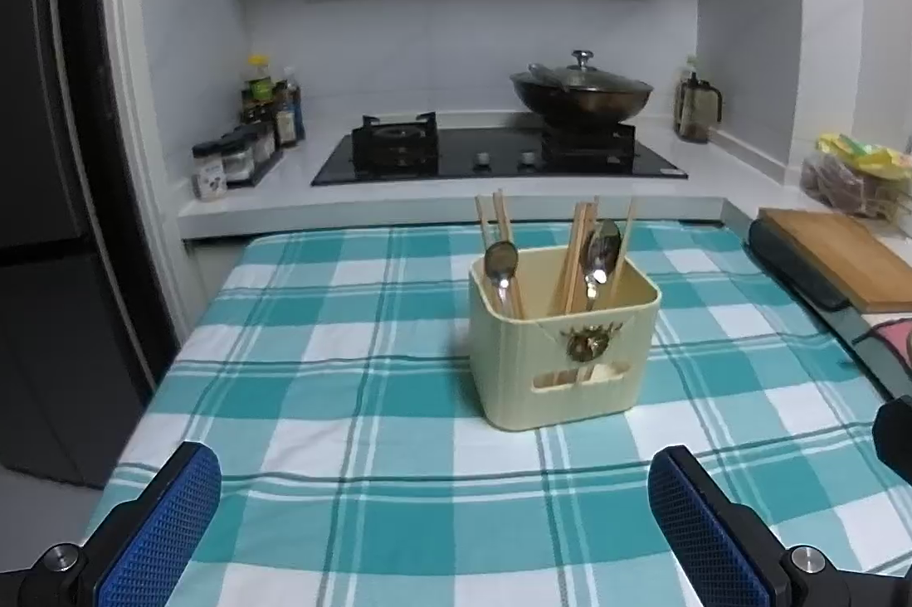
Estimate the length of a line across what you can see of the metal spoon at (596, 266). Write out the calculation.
True span ≈ 8.3 cm
Edges: (586, 297), (612, 221)
Span in pixels = √((612 - 586)² + (297 - 221)²) = 80 px
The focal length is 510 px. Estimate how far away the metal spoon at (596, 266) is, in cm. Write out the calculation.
Depth = focal length × true span / span in pixels = 510 × 8.3 / 80 = 52.9 cm
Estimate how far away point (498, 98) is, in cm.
132.8
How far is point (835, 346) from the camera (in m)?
0.533
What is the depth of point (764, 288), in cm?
67.0
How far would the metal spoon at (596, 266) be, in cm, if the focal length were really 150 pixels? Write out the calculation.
Depth = focal length × true span / span in pixels = 150 × 8.3 / 80 = 15.6 cm
